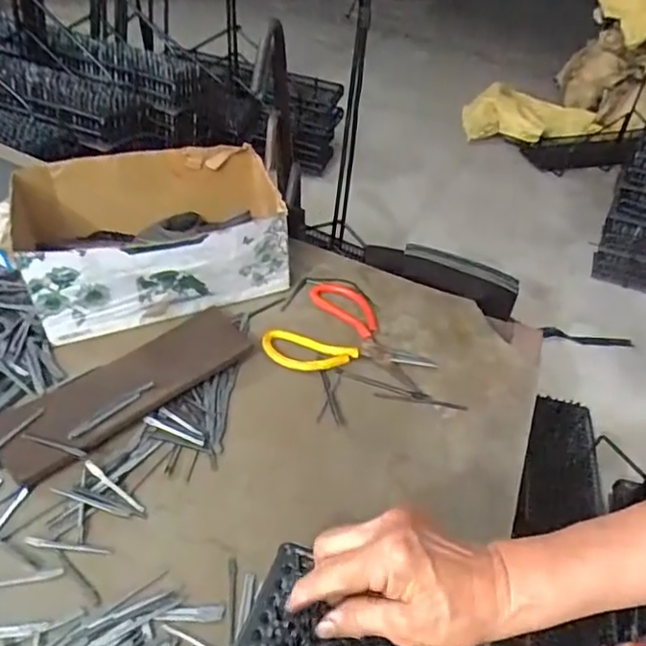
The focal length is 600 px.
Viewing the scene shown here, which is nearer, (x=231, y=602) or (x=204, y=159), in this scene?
(x=231, y=602)

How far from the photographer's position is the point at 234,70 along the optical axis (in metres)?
2.250

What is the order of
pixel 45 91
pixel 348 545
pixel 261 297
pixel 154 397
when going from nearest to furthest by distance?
pixel 348 545, pixel 154 397, pixel 261 297, pixel 45 91

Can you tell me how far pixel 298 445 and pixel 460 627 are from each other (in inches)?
11.09

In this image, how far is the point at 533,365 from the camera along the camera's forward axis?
0.669 metres

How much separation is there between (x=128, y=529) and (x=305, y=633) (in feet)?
0.667

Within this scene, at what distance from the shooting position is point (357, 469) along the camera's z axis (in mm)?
566

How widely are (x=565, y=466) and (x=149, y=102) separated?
1169mm

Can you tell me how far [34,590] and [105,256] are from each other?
31.2 centimetres

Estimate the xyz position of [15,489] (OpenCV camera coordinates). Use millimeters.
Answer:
(-262, 142, 525)

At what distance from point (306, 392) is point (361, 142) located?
158.4 centimetres

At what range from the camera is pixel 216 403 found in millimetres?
609

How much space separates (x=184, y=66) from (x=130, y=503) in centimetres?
117.3

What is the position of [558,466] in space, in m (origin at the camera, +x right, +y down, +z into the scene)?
(0.457, 0.280, 1.146)

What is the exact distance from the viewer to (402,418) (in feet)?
2.013

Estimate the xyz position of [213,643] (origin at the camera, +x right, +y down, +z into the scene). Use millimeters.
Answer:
(-81, 237, 443)

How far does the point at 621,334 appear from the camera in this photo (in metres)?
1.510

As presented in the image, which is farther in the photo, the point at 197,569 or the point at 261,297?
the point at 261,297

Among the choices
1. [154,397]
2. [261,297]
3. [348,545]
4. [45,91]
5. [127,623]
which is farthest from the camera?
[45,91]

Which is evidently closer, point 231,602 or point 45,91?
point 231,602

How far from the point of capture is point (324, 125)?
2.208 meters

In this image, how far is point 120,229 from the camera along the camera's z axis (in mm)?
800

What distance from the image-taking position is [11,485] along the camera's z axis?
1.728ft
